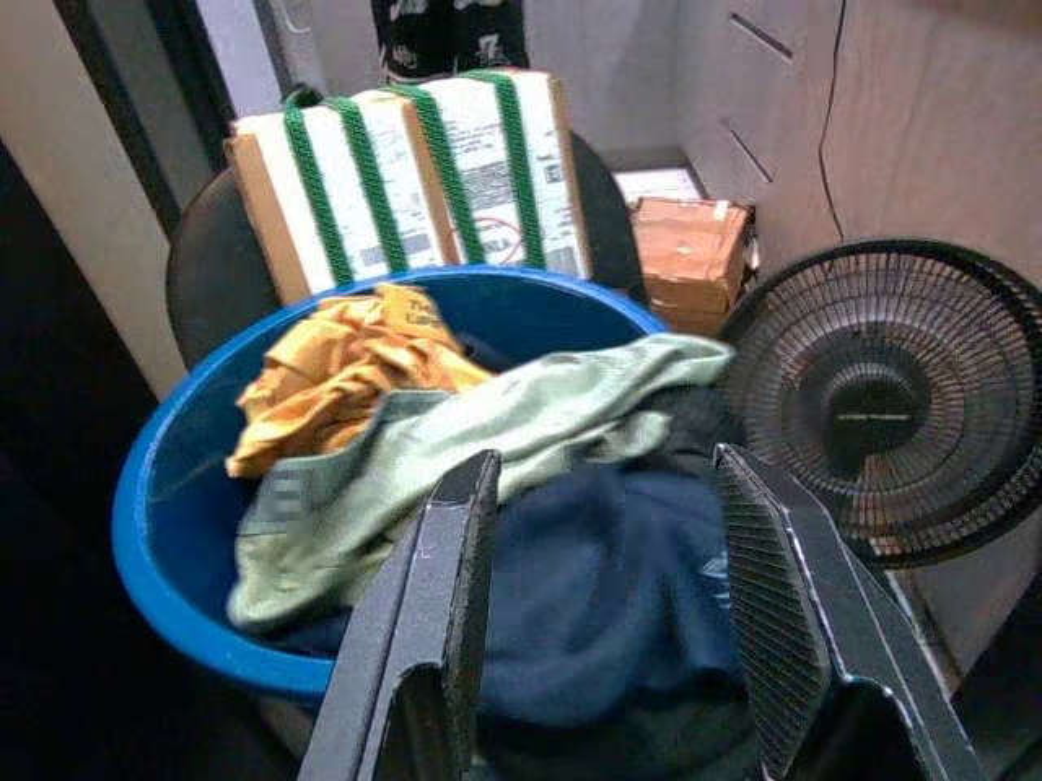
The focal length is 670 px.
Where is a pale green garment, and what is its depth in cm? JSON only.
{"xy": [489, 431], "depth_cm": 33.6}
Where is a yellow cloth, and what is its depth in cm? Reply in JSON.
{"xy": [334, 376], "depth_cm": 40.3}
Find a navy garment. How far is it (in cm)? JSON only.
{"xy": [621, 604], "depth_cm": 22.0}
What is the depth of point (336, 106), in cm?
48.6
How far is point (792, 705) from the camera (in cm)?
7.5
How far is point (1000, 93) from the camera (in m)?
0.683
